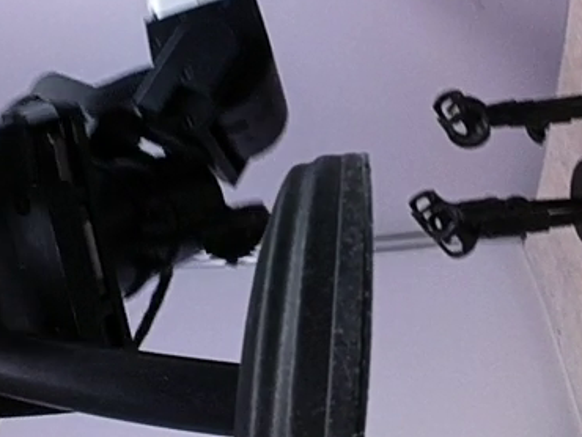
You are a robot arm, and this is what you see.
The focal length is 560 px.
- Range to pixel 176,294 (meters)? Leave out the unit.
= 1.007
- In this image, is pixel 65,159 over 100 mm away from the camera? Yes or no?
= yes
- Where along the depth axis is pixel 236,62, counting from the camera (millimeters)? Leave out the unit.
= 268
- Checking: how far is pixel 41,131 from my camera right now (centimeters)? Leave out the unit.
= 16.2
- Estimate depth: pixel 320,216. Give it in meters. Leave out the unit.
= 0.079
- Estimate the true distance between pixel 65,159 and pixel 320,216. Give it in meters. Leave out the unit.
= 0.116
